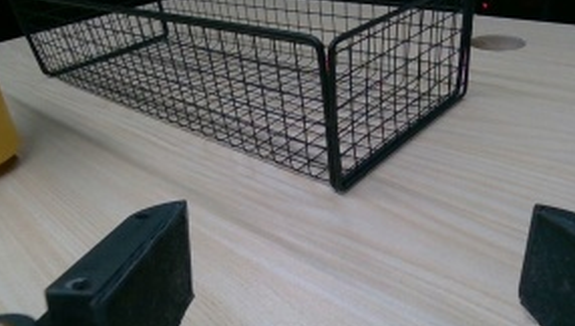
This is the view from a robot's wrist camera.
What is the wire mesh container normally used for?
It is normally used for holding and organising items.
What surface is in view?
A light wood-grain tabletop.
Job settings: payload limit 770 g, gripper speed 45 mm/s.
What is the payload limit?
770 g
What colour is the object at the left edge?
The object at the left edge is yellow.
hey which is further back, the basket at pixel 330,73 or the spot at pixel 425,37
the spot at pixel 425,37
